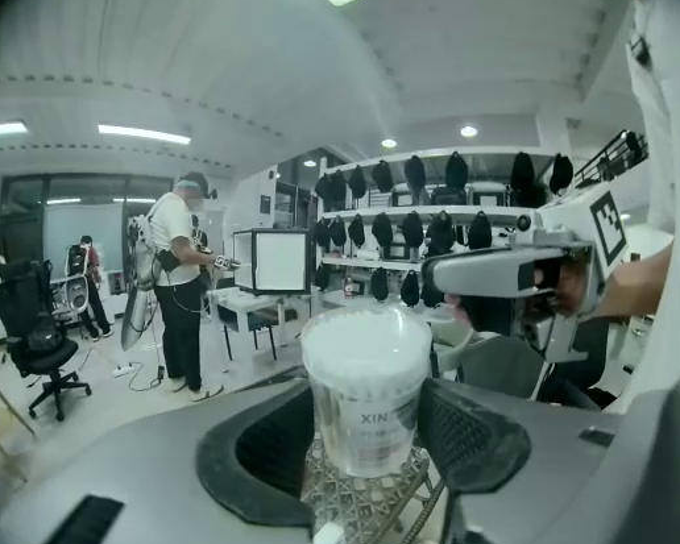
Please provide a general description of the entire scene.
The photo shows a bright indoor workspace seen through a wide-angle lens, with a translucent white tub between two dark gripper jaws in the foreground. Behind it stand white shelves lined with many dark objects, a white table with a black-framed box, and a black office chair on the left. A person in a white top and dark trousers stands near the table, another person is farther back on the left, and an arm with a handheld device is visible on the right.

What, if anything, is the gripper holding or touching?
The gripper appears to be holding a translucent white tub with a printed label between its jaws.

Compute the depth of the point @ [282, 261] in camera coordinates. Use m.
about 1.37 m

